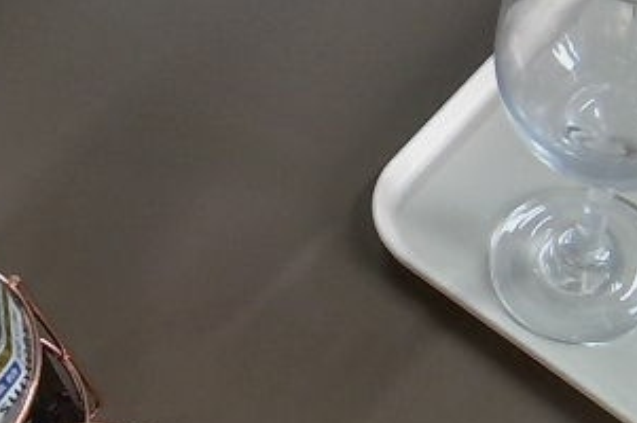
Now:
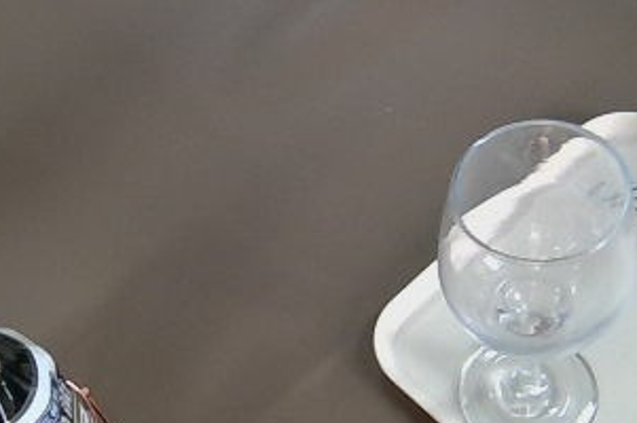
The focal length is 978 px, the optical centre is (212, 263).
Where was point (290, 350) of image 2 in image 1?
[266, 235]
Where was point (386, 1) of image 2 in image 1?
out of view
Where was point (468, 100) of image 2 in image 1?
out of view
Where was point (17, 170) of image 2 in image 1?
out of view
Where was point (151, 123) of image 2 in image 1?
out of view
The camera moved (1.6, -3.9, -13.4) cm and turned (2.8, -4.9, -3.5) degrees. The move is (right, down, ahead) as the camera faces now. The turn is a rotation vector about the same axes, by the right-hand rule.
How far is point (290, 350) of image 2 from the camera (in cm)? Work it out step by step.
Same point in image 1: (266, 235)
Lens distortion: small
Without the rotation = (266, 235) rotated by (-2.8, 4.9, 3.5) degrees = (351, 289)
Disparity in x = 351 − 290 = 61 px
Pixels from centre = 351 − 212 = 139 px
Depth = (focal length × move right − pixels from centre × move ahead) / disparity = (978 × 1.6 − 139 × (-13.4)) / 61 = (1564.8 − (-1862.6)) / 61 = 3427.4 / 61 = 56.2 cm
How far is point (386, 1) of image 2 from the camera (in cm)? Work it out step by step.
Same point in image 1: out of view, so can't triangulate
Estimated depth ≈ 68.0 cm
